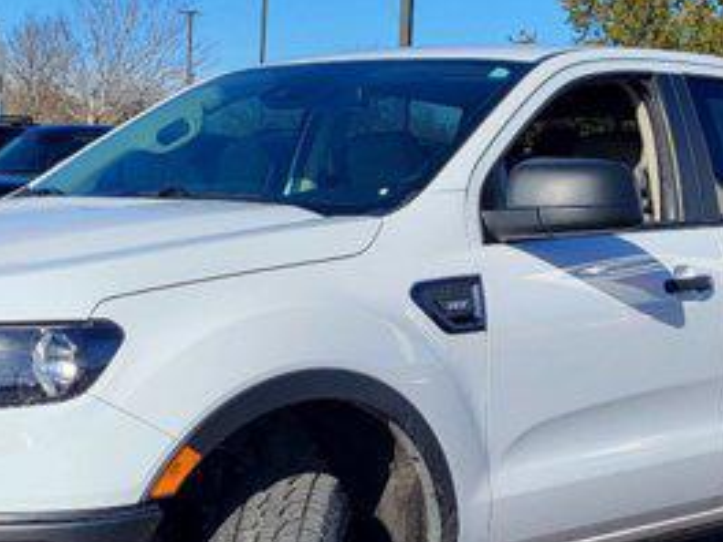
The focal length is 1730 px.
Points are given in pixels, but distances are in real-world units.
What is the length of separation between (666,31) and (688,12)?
0.72 meters

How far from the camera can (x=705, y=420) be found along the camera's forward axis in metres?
5.05

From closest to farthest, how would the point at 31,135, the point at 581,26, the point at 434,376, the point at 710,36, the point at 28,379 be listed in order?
the point at 28,379
the point at 434,376
the point at 31,135
the point at 710,36
the point at 581,26

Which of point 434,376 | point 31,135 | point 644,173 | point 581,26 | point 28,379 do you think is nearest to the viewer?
point 28,379

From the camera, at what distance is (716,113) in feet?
18.1

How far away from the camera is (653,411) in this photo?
191 inches

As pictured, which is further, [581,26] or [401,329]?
[581,26]

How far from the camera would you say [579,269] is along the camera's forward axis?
4.61 metres

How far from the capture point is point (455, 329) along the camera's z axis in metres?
4.27

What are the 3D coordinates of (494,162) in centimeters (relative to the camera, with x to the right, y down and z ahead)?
(35, -28, 455)

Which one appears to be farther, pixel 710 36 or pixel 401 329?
pixel 710 36

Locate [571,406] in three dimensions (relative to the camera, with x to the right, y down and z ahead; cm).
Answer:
(55, 36, 458)

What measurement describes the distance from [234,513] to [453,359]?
722mm

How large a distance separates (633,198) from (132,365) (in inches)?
58.3

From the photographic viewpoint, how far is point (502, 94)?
476 centimetres

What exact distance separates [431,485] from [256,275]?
73 centimetres

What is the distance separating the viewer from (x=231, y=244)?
3.92 meters

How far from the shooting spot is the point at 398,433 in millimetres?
4131

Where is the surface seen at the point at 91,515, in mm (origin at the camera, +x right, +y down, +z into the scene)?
(-548, 497, 3489)

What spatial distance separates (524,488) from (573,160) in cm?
85

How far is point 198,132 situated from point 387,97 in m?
0.65

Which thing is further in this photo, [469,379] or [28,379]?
[469,379]

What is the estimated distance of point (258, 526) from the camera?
12.5ft
